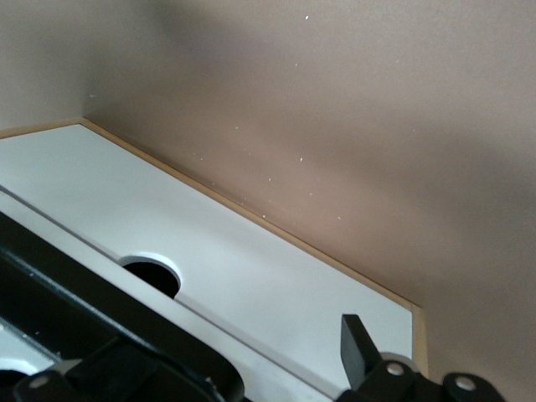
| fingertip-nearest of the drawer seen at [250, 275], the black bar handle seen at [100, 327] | The drawer. |
